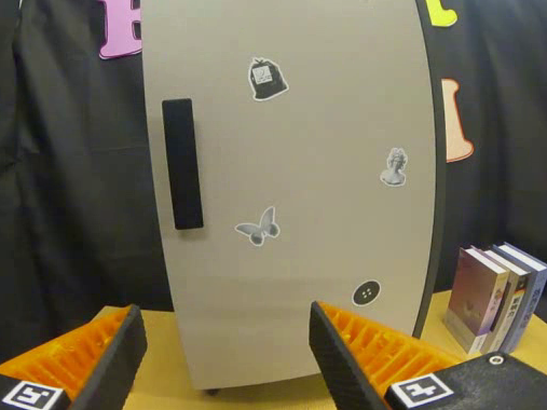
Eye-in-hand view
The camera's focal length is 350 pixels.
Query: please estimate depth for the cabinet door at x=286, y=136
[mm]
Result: 359mm
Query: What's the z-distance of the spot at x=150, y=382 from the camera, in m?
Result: 0.608m
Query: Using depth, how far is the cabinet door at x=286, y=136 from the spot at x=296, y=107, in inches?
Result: 1.4in
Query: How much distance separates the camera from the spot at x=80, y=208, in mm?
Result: 956mm
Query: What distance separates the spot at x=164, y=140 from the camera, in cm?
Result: 32.6cm
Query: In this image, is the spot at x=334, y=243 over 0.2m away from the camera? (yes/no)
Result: yes
